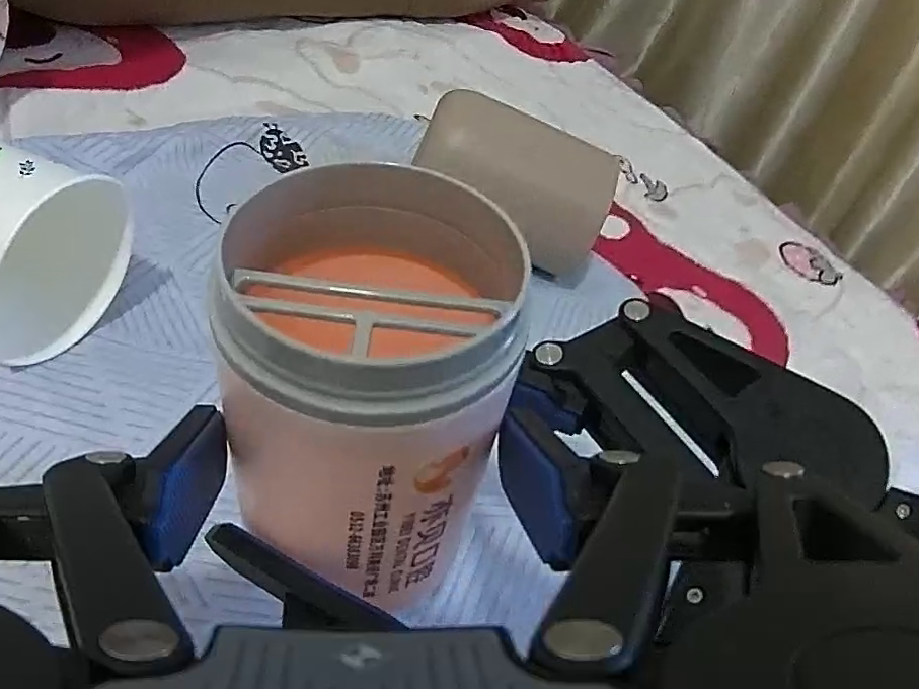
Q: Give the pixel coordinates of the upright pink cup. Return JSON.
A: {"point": [363, 420]}
